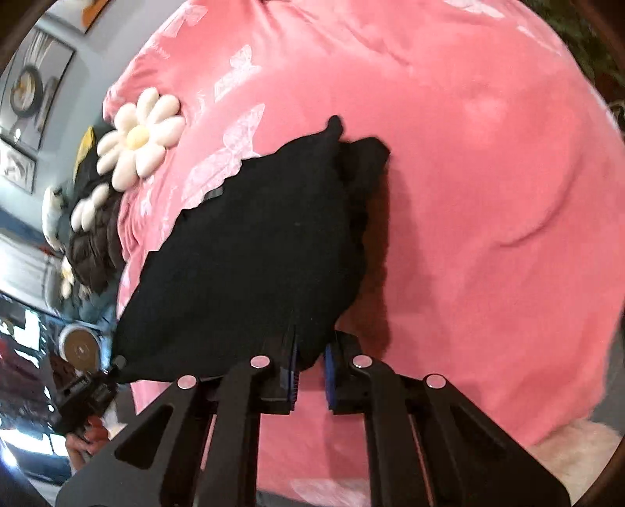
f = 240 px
The spot at (142, 174) has a depth from the camera of 30.4 in.
Between the spot at (281, 429) and the spot at (418, 121), the one closer to the camera is the spot at (281, 429).
Taking depth into account, the spot at (418, 121) and the spot at (481, 396) are 11.2 in apart.
